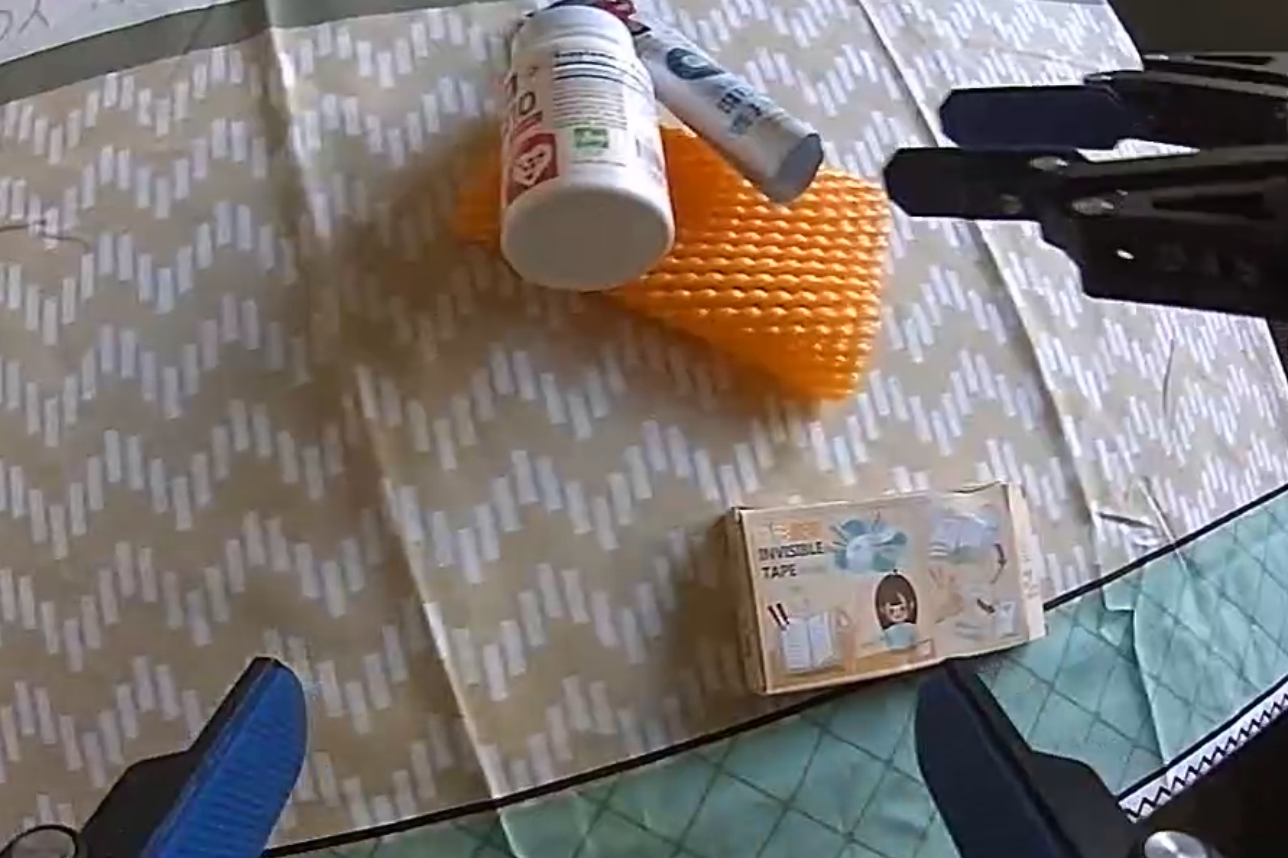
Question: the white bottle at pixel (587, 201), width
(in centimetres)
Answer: 4.3 cm

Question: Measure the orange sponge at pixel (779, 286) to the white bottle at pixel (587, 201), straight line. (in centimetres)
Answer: 8.2 cm

